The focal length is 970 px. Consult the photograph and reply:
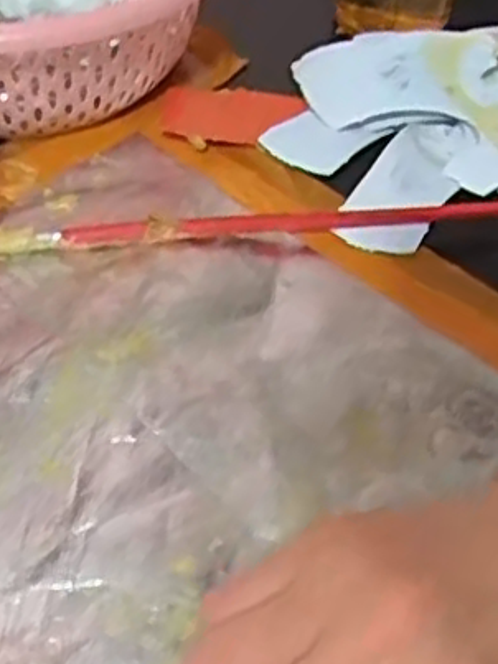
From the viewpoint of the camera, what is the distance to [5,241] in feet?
1.37

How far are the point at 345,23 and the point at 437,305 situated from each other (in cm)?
20.8

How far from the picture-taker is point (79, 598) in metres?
0.32

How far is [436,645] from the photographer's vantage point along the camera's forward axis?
234 mm

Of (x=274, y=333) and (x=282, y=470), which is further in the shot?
(x=274, y=333)

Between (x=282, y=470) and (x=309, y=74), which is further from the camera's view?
(x=309, y=74)

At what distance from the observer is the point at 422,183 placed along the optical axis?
0.47m

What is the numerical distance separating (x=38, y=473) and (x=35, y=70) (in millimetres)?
190

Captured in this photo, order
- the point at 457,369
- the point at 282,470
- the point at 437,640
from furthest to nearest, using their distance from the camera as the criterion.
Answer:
1. the point at 457,369
2. the point at 282,470
3. the point at 437,640

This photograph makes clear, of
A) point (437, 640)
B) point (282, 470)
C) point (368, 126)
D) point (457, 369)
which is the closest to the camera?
point (437, 640)

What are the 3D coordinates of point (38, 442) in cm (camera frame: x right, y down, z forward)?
(-7.9, 4.1, 35.9)

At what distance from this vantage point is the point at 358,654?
0.769ft

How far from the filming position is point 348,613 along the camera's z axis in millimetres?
239

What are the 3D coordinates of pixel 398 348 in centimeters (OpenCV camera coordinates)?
(6.1, 0.7, 40.2)

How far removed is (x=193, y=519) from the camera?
338mm

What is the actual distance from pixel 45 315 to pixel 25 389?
41 mm

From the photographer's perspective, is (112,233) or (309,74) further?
(309,74)

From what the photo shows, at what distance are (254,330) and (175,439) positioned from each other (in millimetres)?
67

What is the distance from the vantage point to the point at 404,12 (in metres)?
0.57

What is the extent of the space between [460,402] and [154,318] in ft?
0.42

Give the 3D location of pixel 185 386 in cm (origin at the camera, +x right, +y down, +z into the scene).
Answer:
(-2.5, 2.1, 37.7)

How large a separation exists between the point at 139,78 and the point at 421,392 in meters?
0.21

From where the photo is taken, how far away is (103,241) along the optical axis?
42.7 cm
